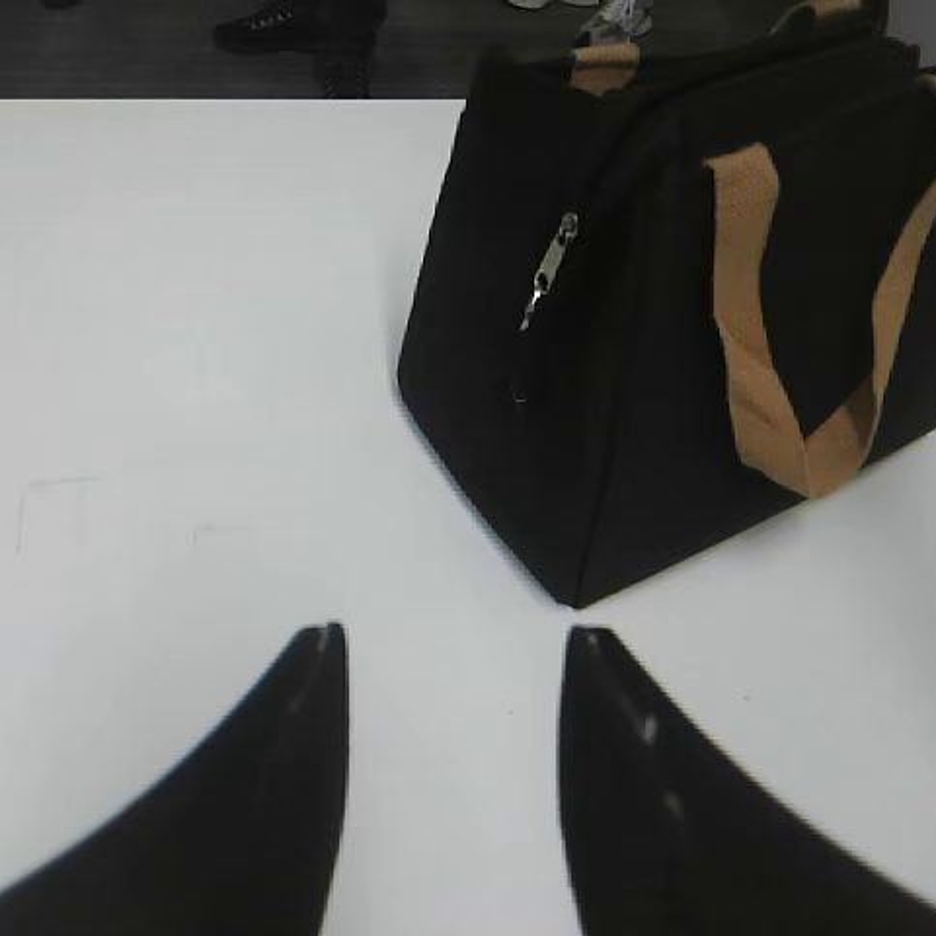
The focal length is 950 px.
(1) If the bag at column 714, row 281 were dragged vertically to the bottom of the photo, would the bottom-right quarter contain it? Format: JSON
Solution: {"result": "yes"}
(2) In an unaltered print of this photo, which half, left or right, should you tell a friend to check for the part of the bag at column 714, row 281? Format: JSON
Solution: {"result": "right"}
